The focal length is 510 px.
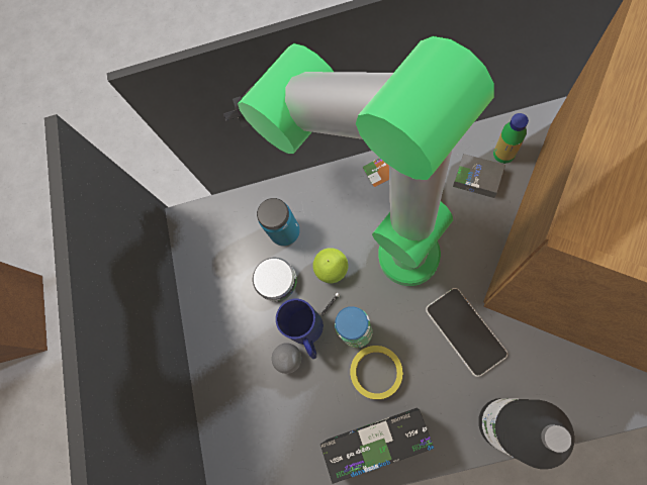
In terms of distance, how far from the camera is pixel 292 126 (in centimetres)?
60.1

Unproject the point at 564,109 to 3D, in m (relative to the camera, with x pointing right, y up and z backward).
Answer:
(0.430, 0.237, -0.904)

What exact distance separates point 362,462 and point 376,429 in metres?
0.06

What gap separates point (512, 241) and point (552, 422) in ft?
1.13

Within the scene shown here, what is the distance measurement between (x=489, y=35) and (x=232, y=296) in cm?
84.7

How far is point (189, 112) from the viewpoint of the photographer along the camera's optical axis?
1.20 metres

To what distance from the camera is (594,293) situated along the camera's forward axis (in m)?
0.64

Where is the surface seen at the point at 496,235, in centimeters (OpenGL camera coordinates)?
(34.2, 1.3, -99.9)

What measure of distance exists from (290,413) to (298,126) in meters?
0.58

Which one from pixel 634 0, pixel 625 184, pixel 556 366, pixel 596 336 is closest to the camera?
pixel 625 184

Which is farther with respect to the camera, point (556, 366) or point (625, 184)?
point (556, 366)

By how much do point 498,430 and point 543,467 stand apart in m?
0.08

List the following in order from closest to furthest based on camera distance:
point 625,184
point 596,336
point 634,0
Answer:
point 625,184 → point 634,0 → point 596,336

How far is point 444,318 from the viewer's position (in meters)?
0.96

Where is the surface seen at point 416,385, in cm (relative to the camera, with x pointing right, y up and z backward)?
(17.2, -26.5, -94.0)

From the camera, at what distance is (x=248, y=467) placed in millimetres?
937

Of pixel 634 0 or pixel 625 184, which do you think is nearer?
pixel 625 184

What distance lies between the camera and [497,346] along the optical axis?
93.3 centimetres

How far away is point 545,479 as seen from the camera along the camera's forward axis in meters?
1.52

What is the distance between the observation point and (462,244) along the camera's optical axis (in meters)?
1.00

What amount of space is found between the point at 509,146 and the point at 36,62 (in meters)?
2.13

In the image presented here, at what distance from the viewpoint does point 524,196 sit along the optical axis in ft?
3.27

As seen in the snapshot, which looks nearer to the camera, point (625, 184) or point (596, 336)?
point (625, 184)
